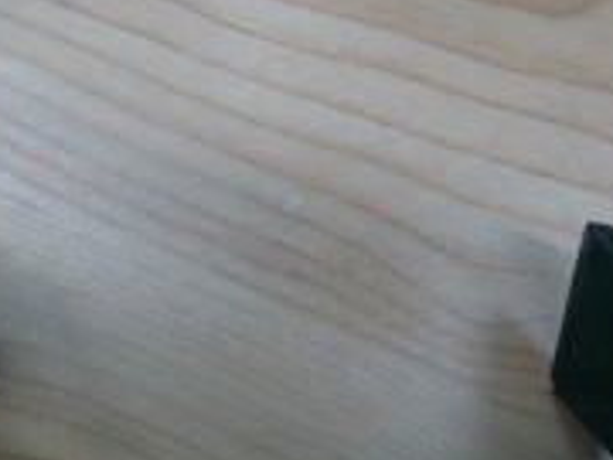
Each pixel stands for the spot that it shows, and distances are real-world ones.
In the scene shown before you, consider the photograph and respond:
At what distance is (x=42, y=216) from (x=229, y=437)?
0.142ft

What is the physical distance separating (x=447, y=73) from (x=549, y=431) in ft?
0.196

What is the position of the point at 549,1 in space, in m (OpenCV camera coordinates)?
(0.043, -0.041, 0.141)

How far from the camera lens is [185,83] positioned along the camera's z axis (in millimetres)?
123

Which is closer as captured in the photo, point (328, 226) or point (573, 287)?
point (573, 287)

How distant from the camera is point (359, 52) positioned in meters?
0.130

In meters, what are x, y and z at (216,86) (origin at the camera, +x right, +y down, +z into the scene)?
(-0.015, -0.024, 0.123)

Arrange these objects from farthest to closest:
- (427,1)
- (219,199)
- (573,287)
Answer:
(427,1) → (219,199) → (573,287)

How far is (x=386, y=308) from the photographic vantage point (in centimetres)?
10.9

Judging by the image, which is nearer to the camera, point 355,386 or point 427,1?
point 355,386

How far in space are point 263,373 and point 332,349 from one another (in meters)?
0.010

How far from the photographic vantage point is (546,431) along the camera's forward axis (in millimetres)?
104

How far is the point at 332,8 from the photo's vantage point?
0.134m

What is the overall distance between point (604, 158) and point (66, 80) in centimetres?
8.8

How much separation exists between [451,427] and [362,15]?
7.2 centimetres

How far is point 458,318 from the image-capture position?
110mm

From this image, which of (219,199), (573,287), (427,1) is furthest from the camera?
(427,1)

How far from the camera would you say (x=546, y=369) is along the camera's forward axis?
10.8 centimetres

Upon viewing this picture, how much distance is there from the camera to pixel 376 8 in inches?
5.33

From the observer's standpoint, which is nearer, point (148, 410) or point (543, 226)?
point (148, 410)

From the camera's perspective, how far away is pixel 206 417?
0.321ft

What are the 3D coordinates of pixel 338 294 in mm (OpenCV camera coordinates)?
(4, 9, 109)

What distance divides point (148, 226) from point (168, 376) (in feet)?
0.077
